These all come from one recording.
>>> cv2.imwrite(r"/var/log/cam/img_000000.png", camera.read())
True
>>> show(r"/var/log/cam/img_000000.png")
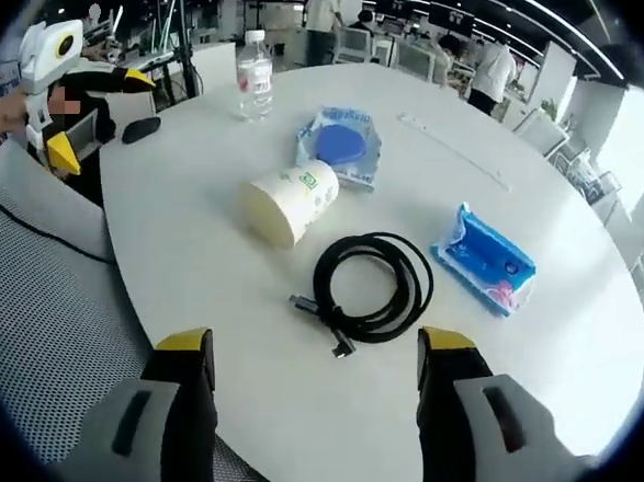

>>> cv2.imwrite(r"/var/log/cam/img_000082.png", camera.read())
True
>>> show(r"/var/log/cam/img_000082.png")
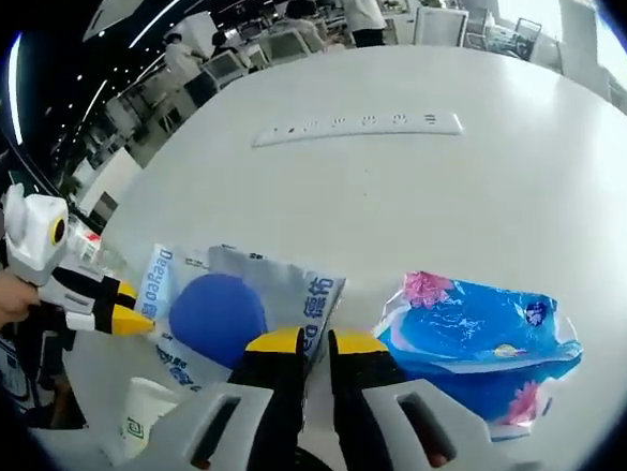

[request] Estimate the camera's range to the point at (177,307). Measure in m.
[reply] Approximately 0.175 m.
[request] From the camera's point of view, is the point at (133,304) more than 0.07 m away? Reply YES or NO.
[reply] YES.
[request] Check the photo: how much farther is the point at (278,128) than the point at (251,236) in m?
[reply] Approximately 0.114 m.
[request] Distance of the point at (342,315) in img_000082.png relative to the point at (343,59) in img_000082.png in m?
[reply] Approximately 0.654 m.
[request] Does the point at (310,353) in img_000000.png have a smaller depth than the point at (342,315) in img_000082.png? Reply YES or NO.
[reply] NO.
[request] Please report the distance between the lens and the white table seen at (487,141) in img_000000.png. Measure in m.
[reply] Approximately 0.481 m.
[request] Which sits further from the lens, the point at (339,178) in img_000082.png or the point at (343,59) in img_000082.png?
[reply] The point at (343,59) in img_000082.png.
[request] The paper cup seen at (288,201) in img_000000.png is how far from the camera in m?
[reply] Approximately 0.191 m.
